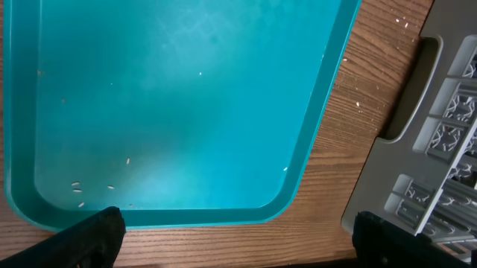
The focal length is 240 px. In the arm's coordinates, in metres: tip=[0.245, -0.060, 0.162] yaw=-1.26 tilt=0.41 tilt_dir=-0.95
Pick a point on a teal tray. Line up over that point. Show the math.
Teal tray: at (166, 91)
Going straight down, the gripper lands at: (173, 115)
Gap right in the picture ≈ -0.005 m
Gap up in the picture ≈ 0.025 m
Picture right, in the arm's axes = (cos(yaw), sin(yaw)) = (cos(-1.26), sin(-1.26)) = (0.306, -0.952)
Picture up, in the arm's axes = (-sin(yaw), cos(yaw)) = (0.952, 0.306)
Move = gap right · picture right + gap up · picture up = -0.005 · (0.306, -0.952) + 0.025 · (0.952, 0.306) = (0.022, 0.012) m
New position = tip + move = (0.245, -0.060) + (0.022, 0.012) = (0.267, -0.048) m
Length of the move = √(0.022² + 0.012²) = 0.025 m
Lined up before the move (within 0.02 m)? 0.025 ≥ 0.02, so no
